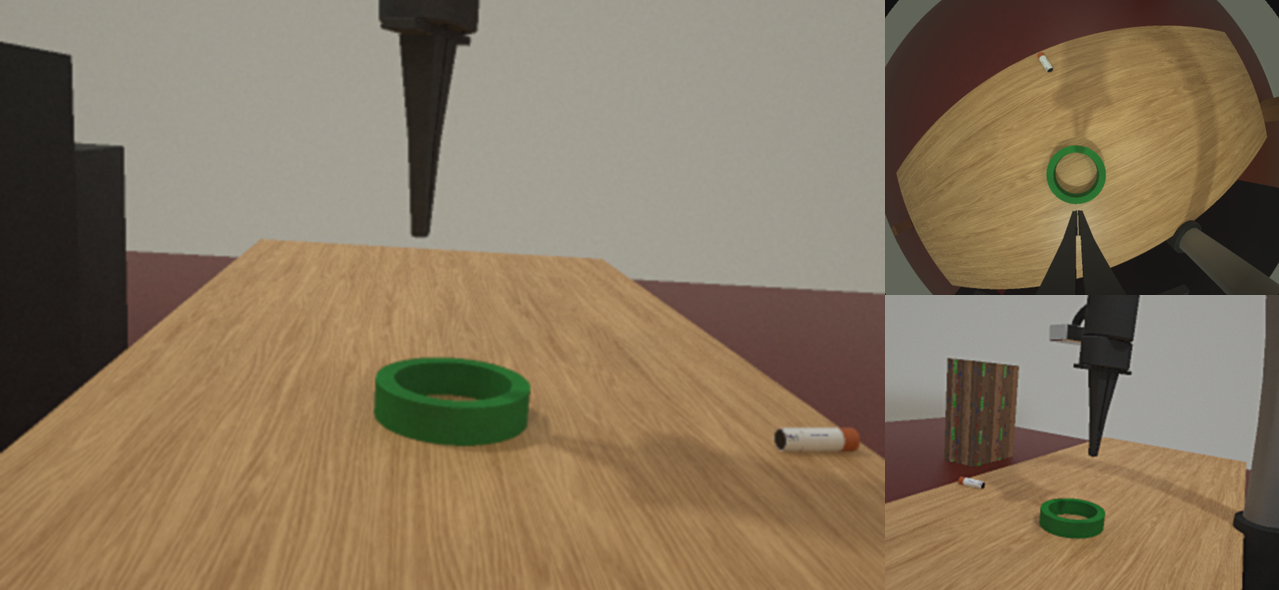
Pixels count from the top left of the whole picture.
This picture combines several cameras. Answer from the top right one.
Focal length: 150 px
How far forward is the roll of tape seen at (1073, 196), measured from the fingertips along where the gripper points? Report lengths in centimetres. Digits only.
10

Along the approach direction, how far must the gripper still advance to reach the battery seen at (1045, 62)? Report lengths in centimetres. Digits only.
10

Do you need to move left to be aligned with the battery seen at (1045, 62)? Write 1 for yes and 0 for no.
1

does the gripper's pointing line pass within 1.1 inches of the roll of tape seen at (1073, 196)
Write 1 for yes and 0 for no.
1

